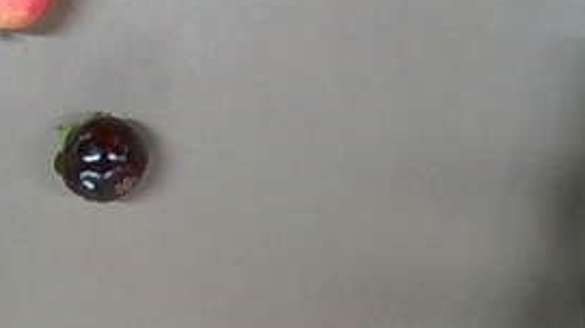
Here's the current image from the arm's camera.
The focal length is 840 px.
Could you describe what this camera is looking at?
The view shows a mostly bare, plain grey surface. A shiny, dark purple round object with green leafy bits at its edge sits toward the left, and part of a reddish-yellow object is cut off at the top left corner. The right edge of the picture is shadowy.
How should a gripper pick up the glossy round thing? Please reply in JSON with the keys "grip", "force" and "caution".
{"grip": "close the fingers on opposite sides of the round body, clear of the green leaves", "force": "gentle", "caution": "it is smooth and round, so it may roll or slip"}
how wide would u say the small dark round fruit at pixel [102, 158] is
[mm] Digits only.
57
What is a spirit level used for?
It is used to check whether a surface is perfectly horizontal or vertical.
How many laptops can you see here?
There are no laptops in view.
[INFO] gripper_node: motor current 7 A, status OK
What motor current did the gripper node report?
7 A
